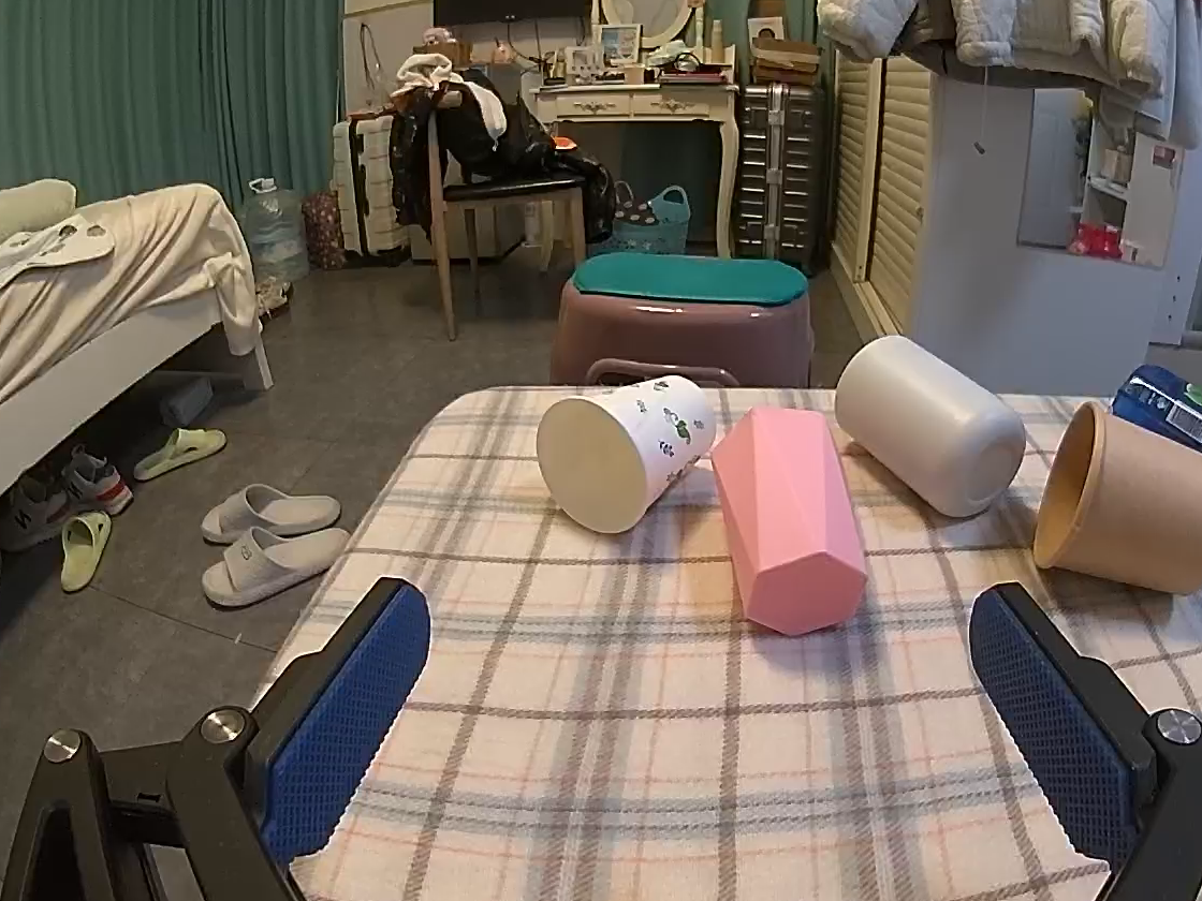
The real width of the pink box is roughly 5.4 cm.
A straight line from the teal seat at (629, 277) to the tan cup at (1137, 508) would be 70.6 cm long.
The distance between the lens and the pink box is 25.0 cm.
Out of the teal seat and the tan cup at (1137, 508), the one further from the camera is the teal seat.
